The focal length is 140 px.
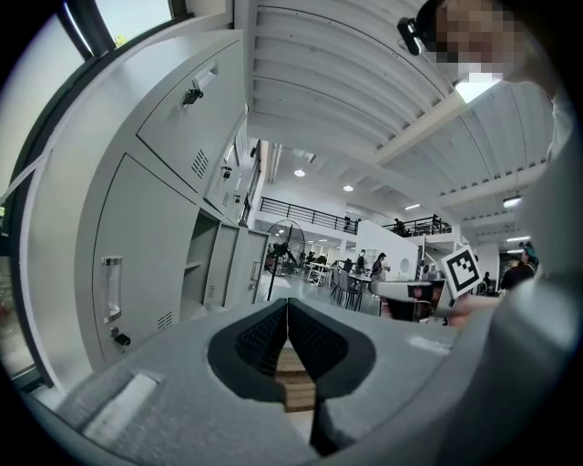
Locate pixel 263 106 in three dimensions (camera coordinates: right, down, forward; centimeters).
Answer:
(-30.8, -151.3, 132.6)

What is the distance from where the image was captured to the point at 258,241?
0.673 meters

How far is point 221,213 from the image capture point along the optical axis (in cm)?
59.7

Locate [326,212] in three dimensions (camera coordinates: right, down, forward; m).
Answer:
(1.540, -0.753, 5.510)

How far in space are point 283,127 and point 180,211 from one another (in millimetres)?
1711

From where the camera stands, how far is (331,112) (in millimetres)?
1253

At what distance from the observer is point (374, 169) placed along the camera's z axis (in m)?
1.698

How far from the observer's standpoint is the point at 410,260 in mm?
4326

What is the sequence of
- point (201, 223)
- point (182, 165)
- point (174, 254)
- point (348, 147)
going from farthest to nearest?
point (348, 147) > point (201, 223) > point (174, 254) > point (182, 165)

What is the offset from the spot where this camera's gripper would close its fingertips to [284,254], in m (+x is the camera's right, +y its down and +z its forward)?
(-0.067, 0.263, 1.707)

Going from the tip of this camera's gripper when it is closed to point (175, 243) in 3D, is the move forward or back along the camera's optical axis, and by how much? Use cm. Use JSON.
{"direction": "forward", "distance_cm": 17.9}

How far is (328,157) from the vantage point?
67.12 inches

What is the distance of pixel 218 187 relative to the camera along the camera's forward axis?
47.0 cm

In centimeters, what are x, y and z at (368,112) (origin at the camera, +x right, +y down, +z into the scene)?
(86.2, -128.9, 109.2)

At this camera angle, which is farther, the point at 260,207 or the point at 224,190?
the point at 260,207

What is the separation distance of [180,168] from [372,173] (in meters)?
2.237

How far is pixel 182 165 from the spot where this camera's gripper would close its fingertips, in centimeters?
35.0

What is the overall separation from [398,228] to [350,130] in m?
5.606

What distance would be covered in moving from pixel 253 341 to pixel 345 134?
6.885 feet

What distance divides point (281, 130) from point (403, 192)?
2.236 m

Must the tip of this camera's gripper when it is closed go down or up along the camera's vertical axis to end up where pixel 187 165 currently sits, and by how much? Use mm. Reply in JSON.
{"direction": "up", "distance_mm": 210}

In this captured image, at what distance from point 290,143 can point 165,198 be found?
1.747 metres

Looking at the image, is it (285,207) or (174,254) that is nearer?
(174,254)

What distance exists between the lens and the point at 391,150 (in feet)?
4.423

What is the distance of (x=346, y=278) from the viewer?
2774 mm

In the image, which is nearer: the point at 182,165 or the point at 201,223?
the point at 182,165

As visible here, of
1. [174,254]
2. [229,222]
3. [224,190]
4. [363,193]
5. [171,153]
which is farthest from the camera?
[363,193]
